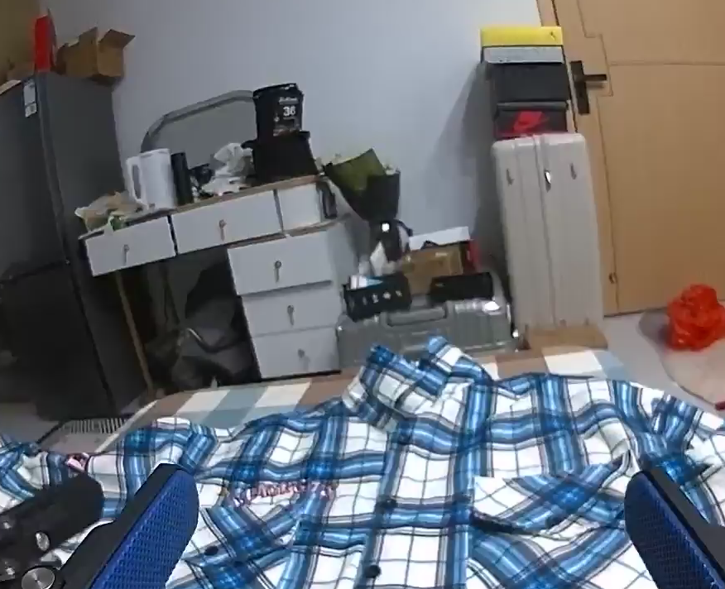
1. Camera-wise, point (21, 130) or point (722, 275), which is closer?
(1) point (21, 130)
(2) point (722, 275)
(1) point (21, 130)
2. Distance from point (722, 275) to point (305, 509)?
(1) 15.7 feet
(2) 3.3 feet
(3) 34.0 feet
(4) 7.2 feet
(4) 7.2 feet
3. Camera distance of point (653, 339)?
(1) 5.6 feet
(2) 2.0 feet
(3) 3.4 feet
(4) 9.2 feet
(1) 5.6 feet
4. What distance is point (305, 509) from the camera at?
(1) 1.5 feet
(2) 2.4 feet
(1) 1.5 feet
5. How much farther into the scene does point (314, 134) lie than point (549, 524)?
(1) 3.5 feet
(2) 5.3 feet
(2) 5.3 feet
